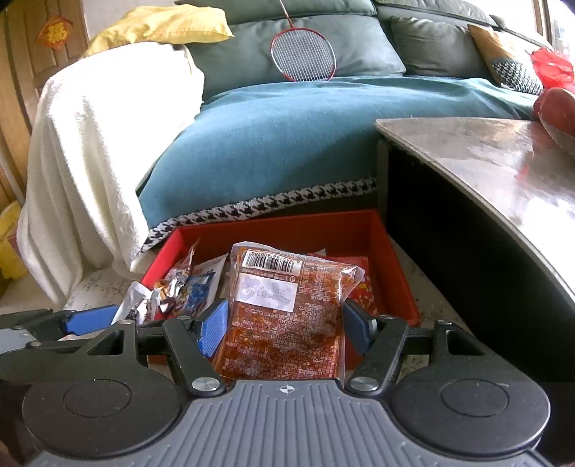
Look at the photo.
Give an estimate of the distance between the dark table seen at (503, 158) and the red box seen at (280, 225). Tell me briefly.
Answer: 0.297 metres
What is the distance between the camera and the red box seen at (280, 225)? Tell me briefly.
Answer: Depth: 0.355 metres.
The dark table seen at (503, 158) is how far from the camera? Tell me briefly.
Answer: 0.219 metres from the camera.
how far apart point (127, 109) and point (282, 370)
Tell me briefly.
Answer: approx 0.400 metres
